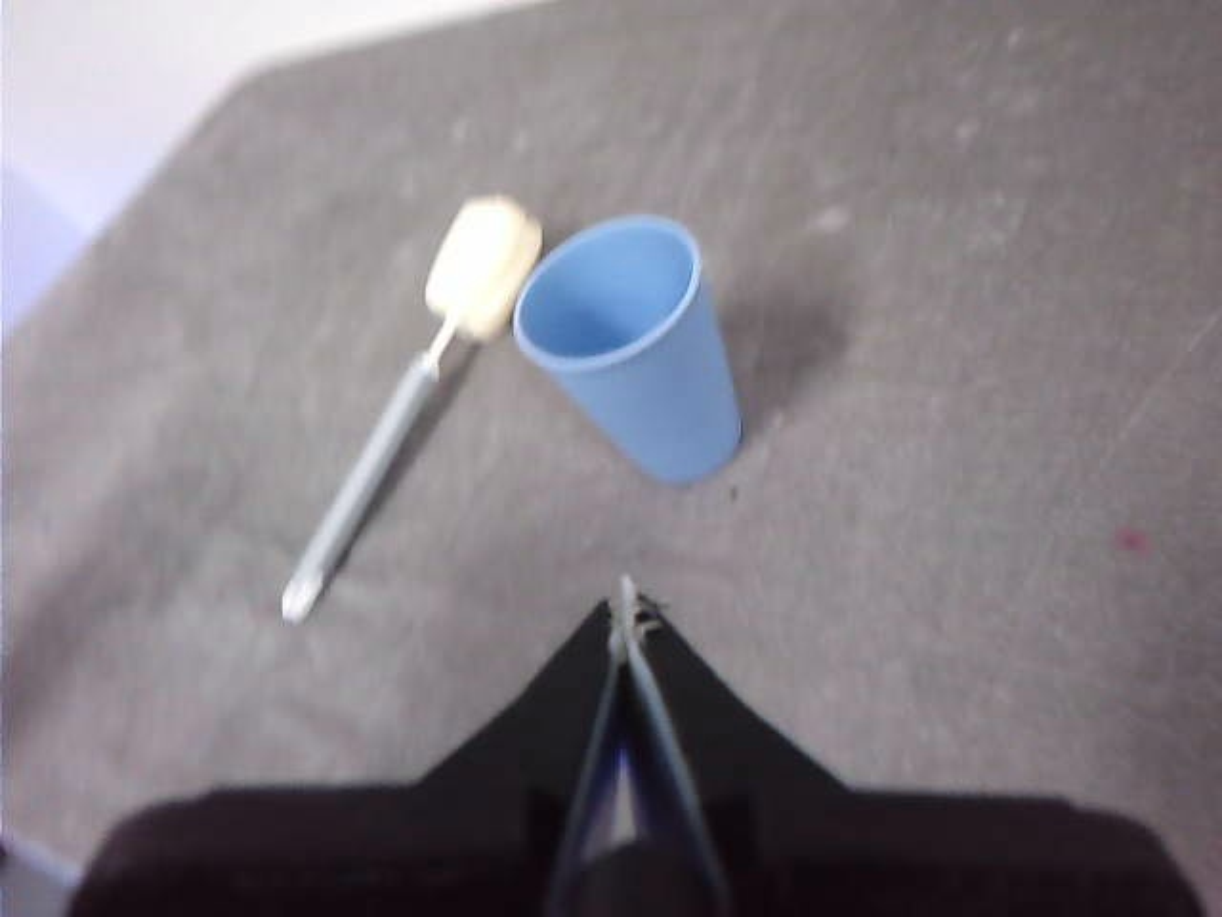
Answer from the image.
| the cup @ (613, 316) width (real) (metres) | 0.071 |
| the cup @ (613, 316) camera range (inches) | 15.6 |
